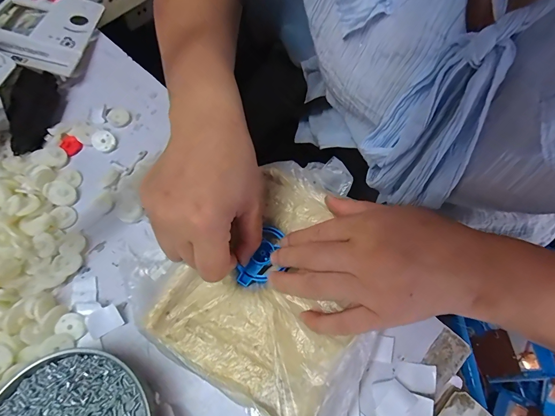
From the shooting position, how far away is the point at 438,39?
187 mm

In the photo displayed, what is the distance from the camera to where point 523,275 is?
0.622ft

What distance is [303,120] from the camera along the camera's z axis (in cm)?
43.2

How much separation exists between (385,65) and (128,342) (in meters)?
0.297

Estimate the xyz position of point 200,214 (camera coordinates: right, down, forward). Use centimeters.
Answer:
(-4.7, 0.5, 19.8)

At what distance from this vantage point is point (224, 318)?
0.244 meters

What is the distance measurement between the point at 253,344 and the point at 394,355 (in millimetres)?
117

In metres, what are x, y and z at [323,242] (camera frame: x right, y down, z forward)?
(0.033, 0.025, 0.218)

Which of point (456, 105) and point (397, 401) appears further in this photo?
point (397, 401)

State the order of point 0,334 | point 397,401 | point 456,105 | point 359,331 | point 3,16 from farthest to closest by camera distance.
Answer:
point 3,16 > point 0,334 > point 397,401 > point 359,331 > point 456,105

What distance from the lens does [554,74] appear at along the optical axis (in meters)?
0.158

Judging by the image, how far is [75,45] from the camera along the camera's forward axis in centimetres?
40.1

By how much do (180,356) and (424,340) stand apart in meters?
0.197

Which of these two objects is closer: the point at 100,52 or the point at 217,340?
the point at 217,340

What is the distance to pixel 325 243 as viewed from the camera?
0.707ft

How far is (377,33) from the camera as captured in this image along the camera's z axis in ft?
0.705

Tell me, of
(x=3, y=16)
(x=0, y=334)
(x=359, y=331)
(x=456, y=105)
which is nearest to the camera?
(x=456, y=105)

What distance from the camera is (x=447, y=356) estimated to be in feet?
0.803

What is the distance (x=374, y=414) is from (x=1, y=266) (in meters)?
0.335

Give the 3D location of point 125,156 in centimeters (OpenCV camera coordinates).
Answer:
(-16.3, -5.4, 35.0)

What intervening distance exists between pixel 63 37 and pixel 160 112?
159 mm

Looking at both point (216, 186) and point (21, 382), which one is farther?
point (21, 382)

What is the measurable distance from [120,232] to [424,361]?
298 mm
